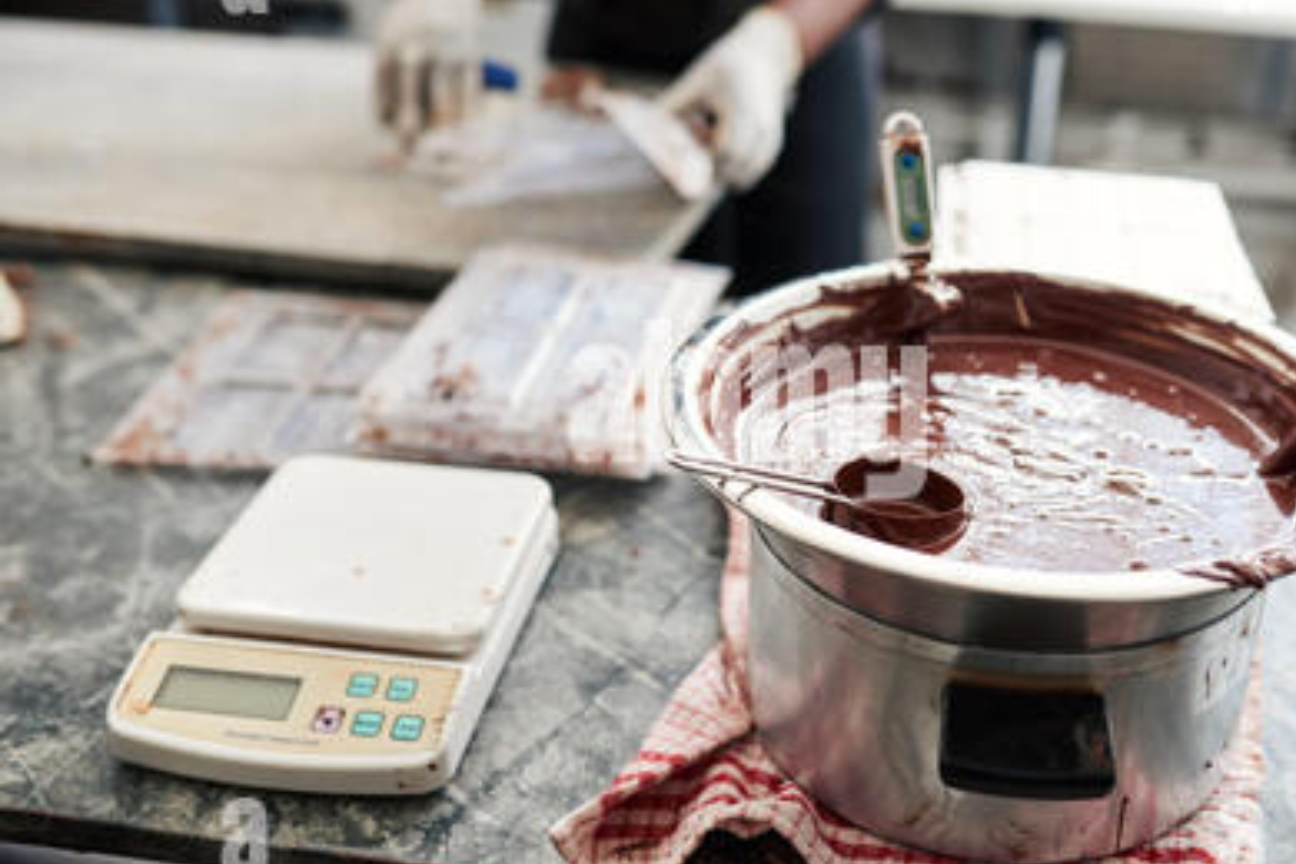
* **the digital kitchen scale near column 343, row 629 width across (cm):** 17.6
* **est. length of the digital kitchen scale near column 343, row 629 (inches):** 10.0
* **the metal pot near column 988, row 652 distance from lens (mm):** 812
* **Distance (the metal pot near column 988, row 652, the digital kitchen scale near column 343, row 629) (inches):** 13.3
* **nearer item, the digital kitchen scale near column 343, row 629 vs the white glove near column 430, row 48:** digital kitchen scale
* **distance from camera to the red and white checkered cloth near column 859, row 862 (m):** 0.880
